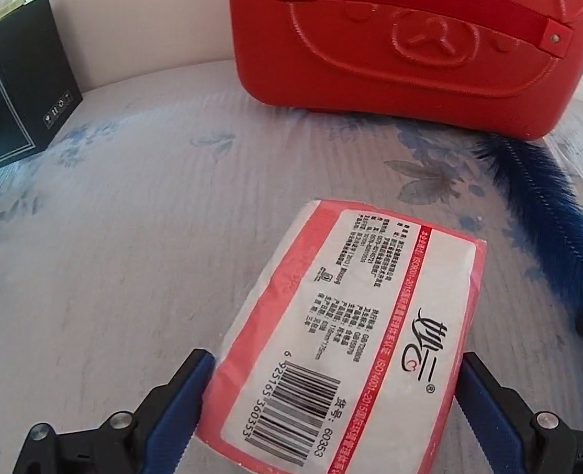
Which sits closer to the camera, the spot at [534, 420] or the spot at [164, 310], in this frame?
The spot at [534, 420], by the look of it.
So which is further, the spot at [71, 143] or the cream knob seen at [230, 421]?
I can't spot any cream knob.
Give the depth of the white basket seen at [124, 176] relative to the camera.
I don't see a white basket.
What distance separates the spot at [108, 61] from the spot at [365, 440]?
~0.495 metres
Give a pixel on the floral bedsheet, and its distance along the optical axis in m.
[123, 236], 0.201 metres
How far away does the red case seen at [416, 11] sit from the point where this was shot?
0.171 metres or so.
